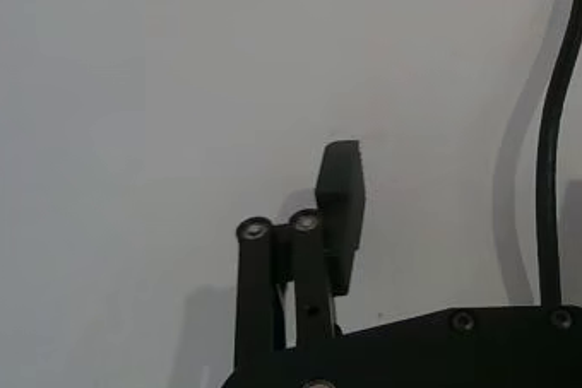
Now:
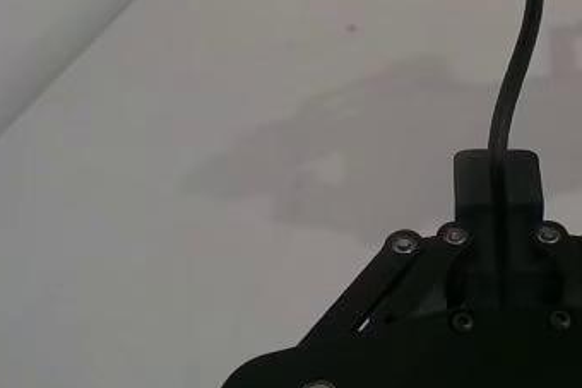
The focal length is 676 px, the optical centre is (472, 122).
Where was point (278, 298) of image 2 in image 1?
[83, 79]
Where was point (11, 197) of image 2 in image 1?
out of view
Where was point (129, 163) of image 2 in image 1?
out of view
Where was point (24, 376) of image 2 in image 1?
out of view
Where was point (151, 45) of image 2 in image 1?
out of view
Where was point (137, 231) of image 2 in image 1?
out of view
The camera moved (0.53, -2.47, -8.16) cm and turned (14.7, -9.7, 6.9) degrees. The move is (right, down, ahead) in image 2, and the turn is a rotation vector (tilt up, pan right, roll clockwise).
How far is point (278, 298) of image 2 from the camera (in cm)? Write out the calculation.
In image 1: (83, 79)
Lens distortion: small
With the camera's turn undone = (83, 79) rotated by (-14.7, 9.7, -6.9) degrees = (224, 289)
Disparity in x = 224 − 278 = -54 px
Pixels from centre = 224 − 472 = -248 px
Depth = (focal length × move right − pixels from centre × move ahead) / disparity = (676 × 0.53 − (-248) × (-8.16)) / (-54) = (358.28 − 2023.68) / (-54) = -1665.4 / (-54) = 30.8 cm
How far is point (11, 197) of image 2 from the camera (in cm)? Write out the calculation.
In image 1: out of view, so can't triangulate
Depth by eye ≈ 38.1 cm
